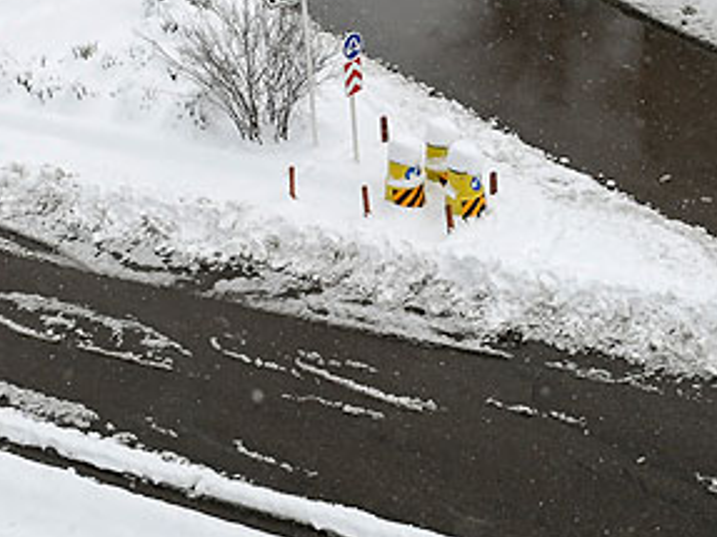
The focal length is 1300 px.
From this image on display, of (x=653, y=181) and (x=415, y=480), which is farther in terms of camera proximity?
(x=653, y=181)

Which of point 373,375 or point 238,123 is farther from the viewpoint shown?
point 238,123

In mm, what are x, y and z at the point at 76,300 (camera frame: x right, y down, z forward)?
(-2708, 300, 12639)

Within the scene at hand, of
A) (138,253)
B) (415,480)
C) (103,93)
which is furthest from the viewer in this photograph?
(103,93)

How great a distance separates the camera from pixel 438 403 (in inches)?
431

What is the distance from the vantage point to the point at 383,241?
13.1 meters

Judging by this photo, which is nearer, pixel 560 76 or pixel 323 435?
pixel 323 435

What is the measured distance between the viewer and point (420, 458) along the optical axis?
10.3 meters

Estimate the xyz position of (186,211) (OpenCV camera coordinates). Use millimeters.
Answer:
(-1825, -621, 13867)

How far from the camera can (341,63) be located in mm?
16537

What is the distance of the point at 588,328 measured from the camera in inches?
465

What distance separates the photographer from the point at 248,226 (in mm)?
13542

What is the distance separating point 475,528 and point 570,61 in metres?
9.22

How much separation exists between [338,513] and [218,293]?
350 cm

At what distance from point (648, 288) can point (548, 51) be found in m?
6.38

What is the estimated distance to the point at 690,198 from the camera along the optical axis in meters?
13.8

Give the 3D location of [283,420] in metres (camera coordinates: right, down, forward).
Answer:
(-0.61, 1.25, 10.84)

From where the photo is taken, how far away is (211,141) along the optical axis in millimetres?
15092

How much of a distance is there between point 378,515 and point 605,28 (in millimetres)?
10500

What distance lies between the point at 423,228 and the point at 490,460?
3597 millimetres

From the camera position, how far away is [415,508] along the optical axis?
981 cm

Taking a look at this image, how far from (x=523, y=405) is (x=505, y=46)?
26.9 feet

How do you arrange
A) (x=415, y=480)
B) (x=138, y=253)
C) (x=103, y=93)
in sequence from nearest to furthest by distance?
(x=415, y=480)
(x=138, y=253)
(x=103, y=93)
